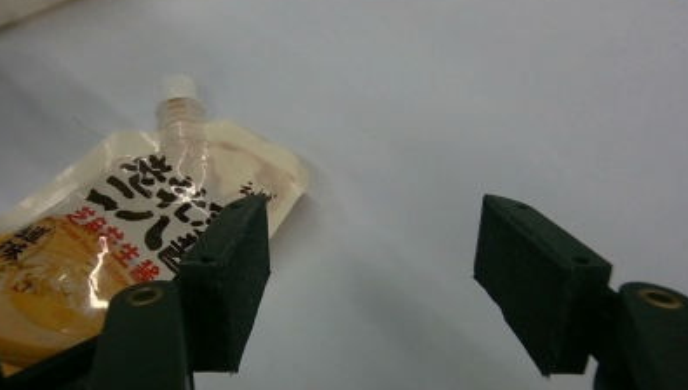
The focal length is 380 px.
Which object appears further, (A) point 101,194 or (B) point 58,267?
(A) point 101,194

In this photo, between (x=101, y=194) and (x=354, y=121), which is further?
(x=354, y=121)

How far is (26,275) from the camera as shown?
12.1 centimetres

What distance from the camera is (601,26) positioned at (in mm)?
245

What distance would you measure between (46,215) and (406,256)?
0.458 feet

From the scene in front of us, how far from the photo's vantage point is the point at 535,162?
0.591 ft

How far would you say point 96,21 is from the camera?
0.225 metres

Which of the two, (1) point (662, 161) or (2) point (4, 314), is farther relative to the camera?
(1) point (662, 161)

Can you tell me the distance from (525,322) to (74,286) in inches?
5.18

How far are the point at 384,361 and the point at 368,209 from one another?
0.197 ft

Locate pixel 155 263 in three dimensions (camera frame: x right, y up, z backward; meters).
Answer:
(-0.066, -0.024, -0.131)

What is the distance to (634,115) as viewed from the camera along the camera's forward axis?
0.661 feet

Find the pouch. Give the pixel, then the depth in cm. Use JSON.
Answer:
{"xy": [103, 241], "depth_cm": 13.2}

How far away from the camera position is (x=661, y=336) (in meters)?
0.055

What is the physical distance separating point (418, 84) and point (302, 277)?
125 millimetres

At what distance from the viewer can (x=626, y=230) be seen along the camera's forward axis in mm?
162

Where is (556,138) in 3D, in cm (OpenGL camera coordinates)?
(10.6, 2.8, -18.9)

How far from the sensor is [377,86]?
8.05 inches
